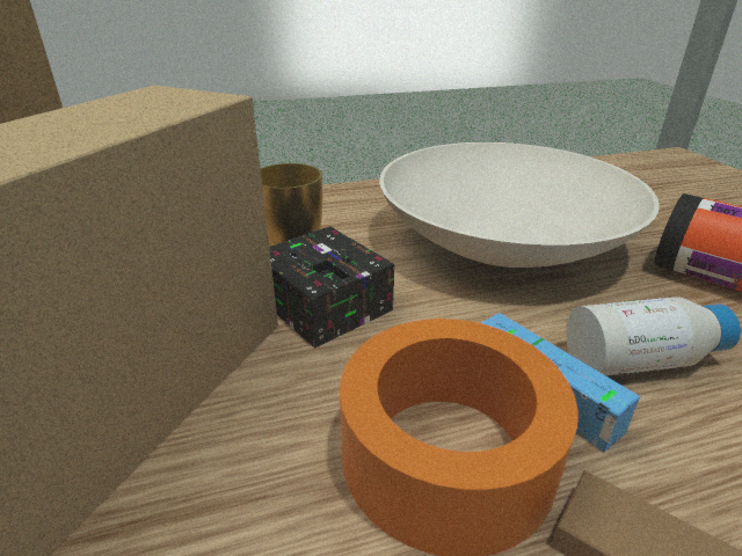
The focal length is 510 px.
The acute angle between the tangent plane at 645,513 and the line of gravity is 90°.
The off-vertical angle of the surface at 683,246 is 5°.
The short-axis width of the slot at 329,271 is 0.015m.
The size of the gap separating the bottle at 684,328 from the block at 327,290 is 0.120m.
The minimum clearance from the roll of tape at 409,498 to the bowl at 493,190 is 0.084m.
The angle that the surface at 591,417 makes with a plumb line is 0°.
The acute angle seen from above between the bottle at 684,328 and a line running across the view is 9°.
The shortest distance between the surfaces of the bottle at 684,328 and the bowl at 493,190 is 0.045m.
